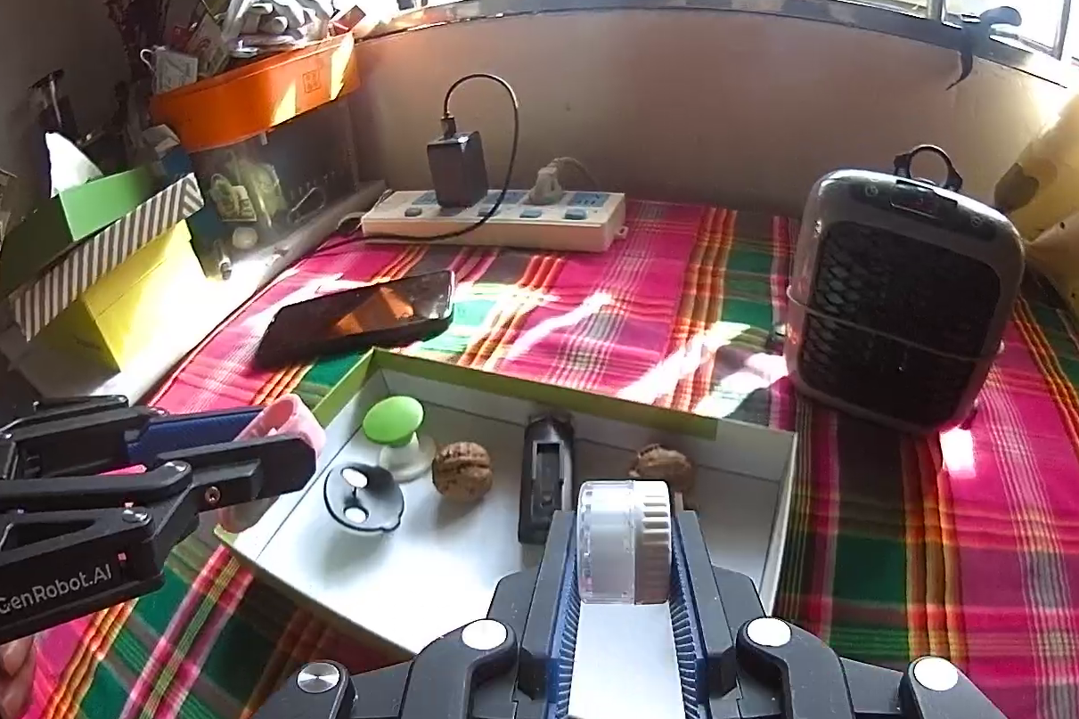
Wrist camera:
Operator: In the real world, how wide is the small white round jar?
Robot: Roughly 0.7 inches.
Operator: Okay, and how long is the small white round jar?
Robot: Roughly 1.0 inches.
Operator: the depth at the orange tray?
Robot: Roughly 16.2 inches.
Operator: Report the depth value at the small white round jar.
Robot: Roughly 4.1 inches.
